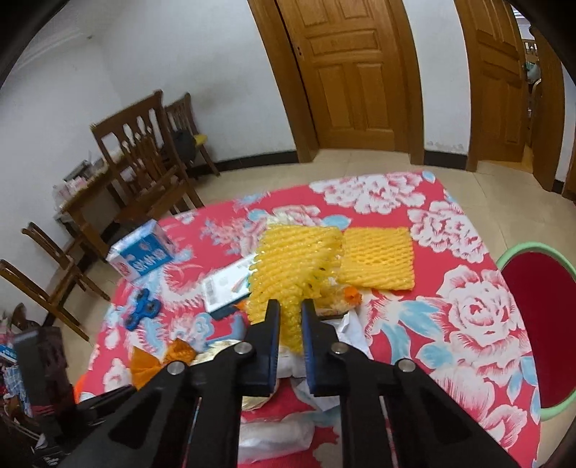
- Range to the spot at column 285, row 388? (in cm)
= 15.8
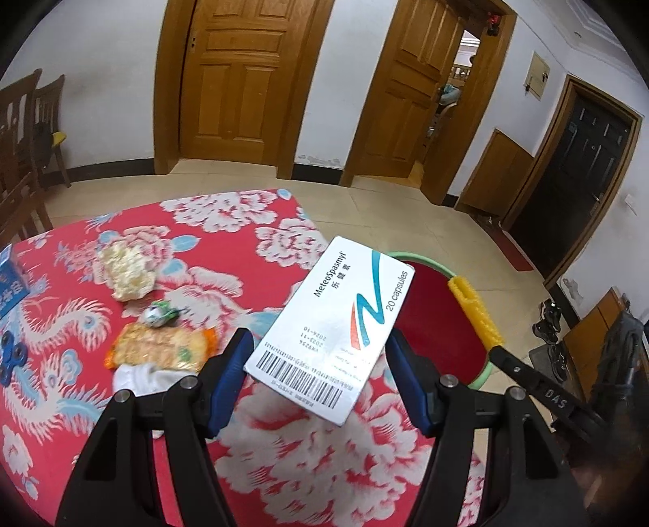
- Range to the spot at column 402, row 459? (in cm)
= 15.9
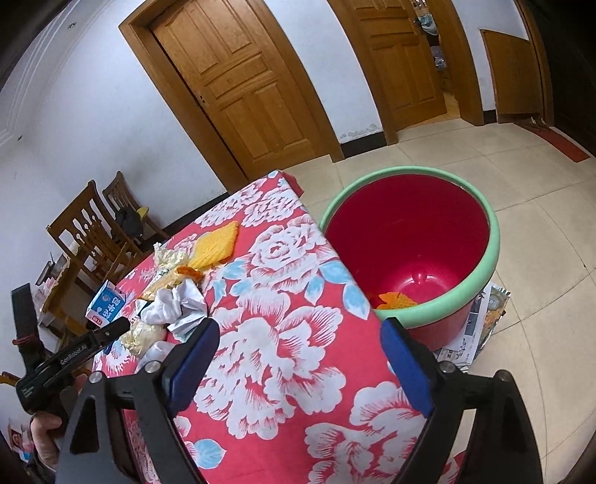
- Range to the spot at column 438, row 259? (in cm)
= 40.0
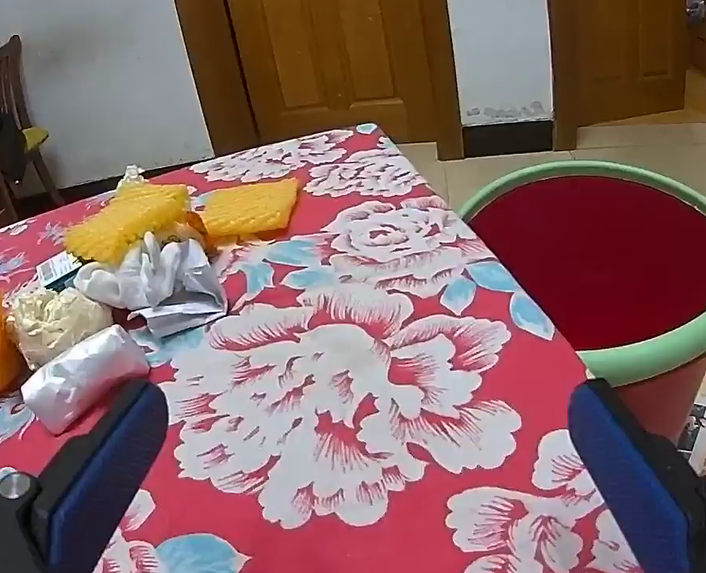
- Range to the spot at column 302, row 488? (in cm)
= 18.5
